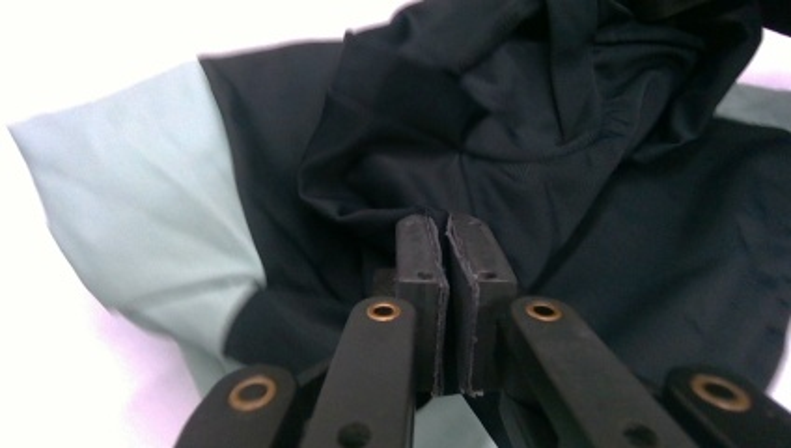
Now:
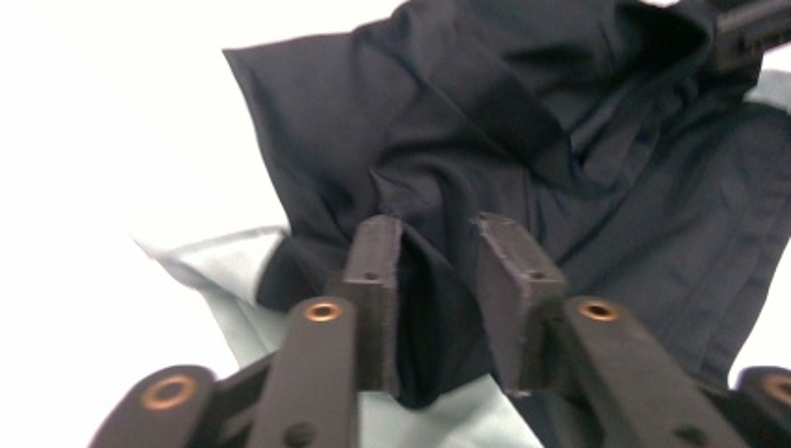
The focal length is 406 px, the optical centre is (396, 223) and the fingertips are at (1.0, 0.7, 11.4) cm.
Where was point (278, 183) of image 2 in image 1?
[253, 223]
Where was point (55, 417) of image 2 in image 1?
out of view
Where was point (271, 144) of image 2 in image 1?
[249, 173]
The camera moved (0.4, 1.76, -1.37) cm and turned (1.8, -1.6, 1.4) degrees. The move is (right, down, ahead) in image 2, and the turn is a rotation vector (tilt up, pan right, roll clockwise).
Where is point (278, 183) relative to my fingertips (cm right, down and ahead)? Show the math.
Match in image 1: (253, 223)
Lens distortion: small
Without the rotation = (253, 223) rotated by (-1.8, 1.6, -1.4) degrees = (266, 239)
Shift in y = 239 − 183 = 56 px
Pixels from centre = 239 − 223 = 16 px
Depth = (focal length × move down − pixels from centre × move ahead) / shift = (406 × 1.76 − 16 × (-1.37)) / 56 = (714.56 − (-21.92)) / 56 = 736.48 / 56 = 13.2 cm
Right of the camera = (x − centre x) × depth / focal length = (278 − 396) × 13.2 / 406 = -3.8 cm
Down from the camera = (y − centre y) × depth / focal length = (183 − 223) × 13.2 / 406 = -1.3 cm
Offset = (right, down, depth) − fingertips = (-3.8, -1.3, 13.2) − (1.0, 0.7, 11.4) = (-4.8, -2.0, 1.8) cm
Is that point where the fingertips would close? no
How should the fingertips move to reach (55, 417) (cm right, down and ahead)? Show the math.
Match in image 1: out of view, so can't triangulate
Estimated depth ≈ 12.6 cm
Right of the camera = (x − centre x) × depth / focal length = (55 − 396) × 12.6 / 406 = -10.6 cm
Down from the camera = (y − centre y) × depth / focal length = (417 − 223) × 12.6 / 406 = 6.0 cm
Offset = (right, down, depth) − fingertips = (-10.6, 6.0, 12.6) − (1.0, 0.7, 11.4) = (-11.6, 5.3, 1.2) cm
Is that point where the fingertips would close? no
